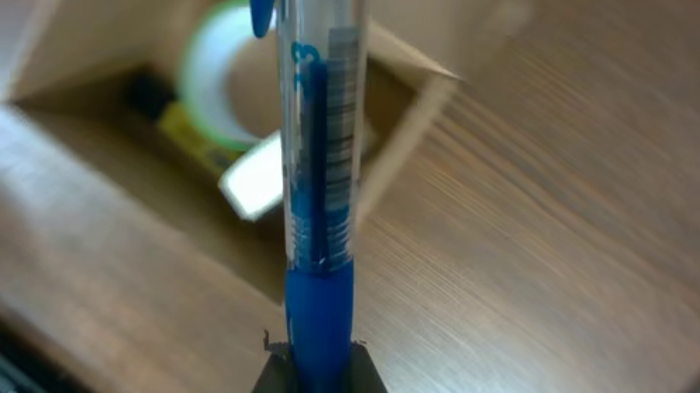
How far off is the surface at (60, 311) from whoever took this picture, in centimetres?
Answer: 35.2 centimetres.
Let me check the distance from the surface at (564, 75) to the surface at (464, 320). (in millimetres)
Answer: 170 millimetres.
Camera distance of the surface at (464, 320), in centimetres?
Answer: 31.5 centimetres.
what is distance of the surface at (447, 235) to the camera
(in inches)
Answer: 12.2 inches.
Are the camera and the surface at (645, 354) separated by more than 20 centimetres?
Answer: Yes.
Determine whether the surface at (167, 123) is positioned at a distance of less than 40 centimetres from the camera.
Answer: Yes.
